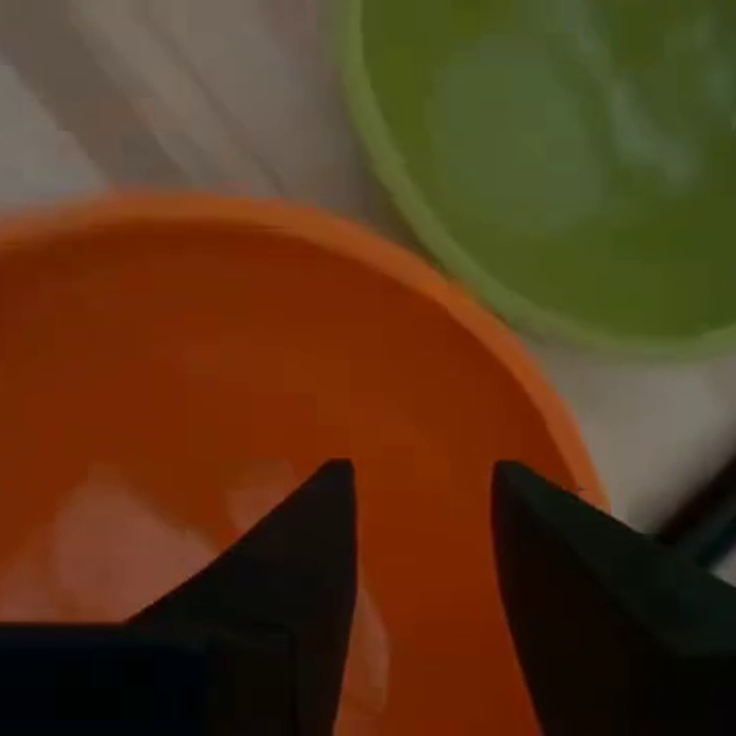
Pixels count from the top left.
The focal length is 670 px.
Where does the lime green bowl at (628, 146) sit relative to the end effector, in its frame, along all three axes?
A. left: 10.2cm, down: 4.7cm, forward: 19.2cm B. right: 10.2cm, down: 4.7cm, forward: 19.2cm C. right: 10.2cm, up: 4.7cm, forward: 19.2cm D. left: 10.2cm, up: 4.7cm, forward: 19.2cm
Answer: C
Estimate how far the orange bowl at (11, 442) sits to the left or right of the gripper tips.
A. right: 11.7cm B. left: 11.7cm
Answer: B
If the end effector travels 4.6cm straight along where it's pointed, does it stop short of the orange bowl at (11, 442)?
A. No B. Yes
Answer: B
